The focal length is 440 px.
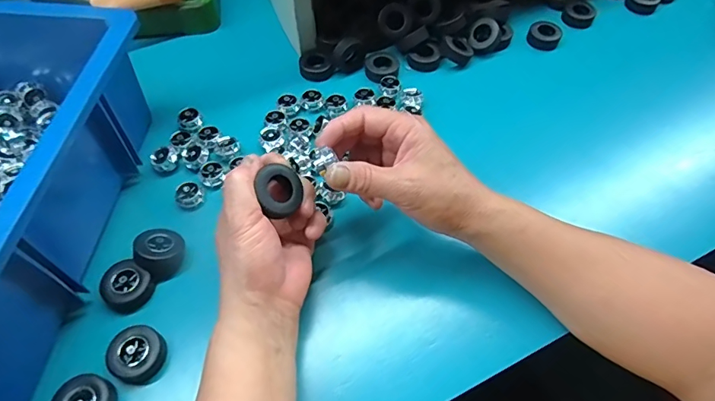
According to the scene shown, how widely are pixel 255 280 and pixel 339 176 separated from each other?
8.7 cm

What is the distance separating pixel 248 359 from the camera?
268mm

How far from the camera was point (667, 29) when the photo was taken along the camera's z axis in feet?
1.885

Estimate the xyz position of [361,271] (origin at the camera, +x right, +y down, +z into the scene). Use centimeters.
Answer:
(0.4, 6.1, 37.8)

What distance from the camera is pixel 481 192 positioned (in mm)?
313

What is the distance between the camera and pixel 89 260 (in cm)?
37.0

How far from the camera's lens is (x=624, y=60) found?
61.0cm

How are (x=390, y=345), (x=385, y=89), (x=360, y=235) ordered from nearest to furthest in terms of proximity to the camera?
(x=390, y=345), (x=360, y=235), (x=385, y=89)

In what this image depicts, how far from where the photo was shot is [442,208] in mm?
305

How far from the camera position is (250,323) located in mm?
278

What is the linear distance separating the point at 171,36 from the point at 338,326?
1.347ft

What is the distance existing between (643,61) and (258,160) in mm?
562

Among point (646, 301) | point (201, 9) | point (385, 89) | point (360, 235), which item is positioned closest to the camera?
point (646, 301)

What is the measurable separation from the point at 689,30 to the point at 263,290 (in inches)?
24.73

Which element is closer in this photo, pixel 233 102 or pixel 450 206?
pixel 450 206

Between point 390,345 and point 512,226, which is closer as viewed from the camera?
point 512,226

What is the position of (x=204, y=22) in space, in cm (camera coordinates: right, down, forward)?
(-18.6, -21.6, 53.6)

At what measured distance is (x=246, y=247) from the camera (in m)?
0.282

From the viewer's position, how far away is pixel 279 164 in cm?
32.0

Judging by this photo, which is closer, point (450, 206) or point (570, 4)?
point (450, 206)

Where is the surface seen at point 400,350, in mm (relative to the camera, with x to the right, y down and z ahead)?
(33, 116, 342)

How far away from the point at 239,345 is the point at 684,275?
0.980ft

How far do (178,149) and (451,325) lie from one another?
296 mm
